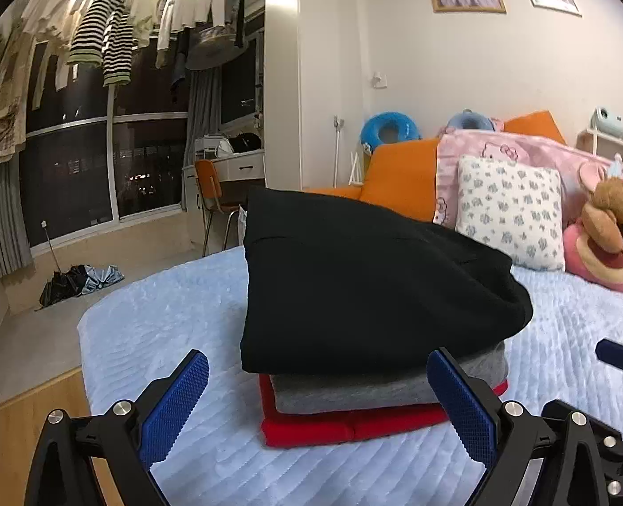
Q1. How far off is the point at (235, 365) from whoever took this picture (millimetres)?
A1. 310 millimeters

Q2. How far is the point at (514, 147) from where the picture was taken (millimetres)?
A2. 764 millimeters

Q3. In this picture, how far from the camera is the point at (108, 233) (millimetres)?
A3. 1656 millimeters

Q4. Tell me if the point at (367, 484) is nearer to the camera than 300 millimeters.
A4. yes

